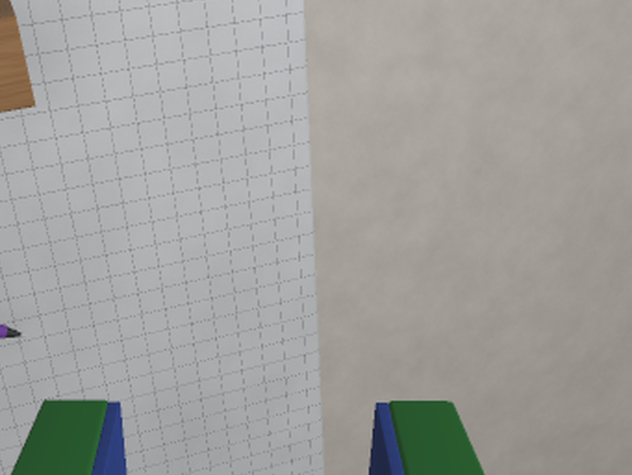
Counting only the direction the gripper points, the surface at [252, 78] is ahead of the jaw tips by 35 centimetres.
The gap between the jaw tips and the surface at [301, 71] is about 36 centimetres.
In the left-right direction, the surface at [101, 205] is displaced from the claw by 8 centimetres left.
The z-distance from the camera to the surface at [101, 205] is 45 centimetres.
